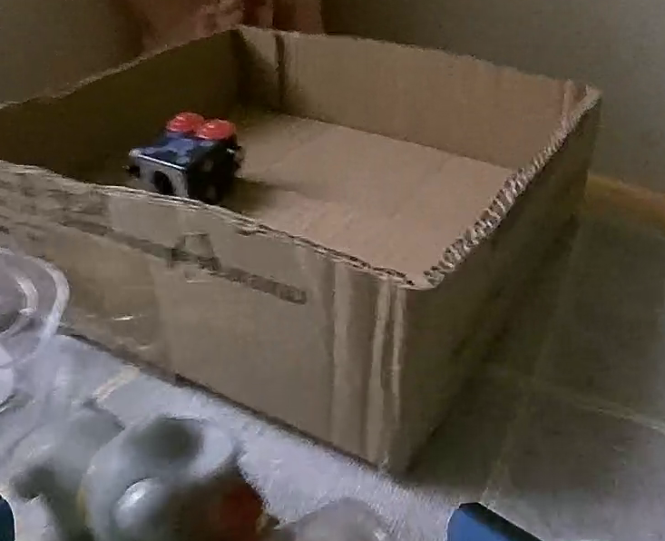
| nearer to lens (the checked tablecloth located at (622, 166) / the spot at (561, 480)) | checked tablecloth not found |
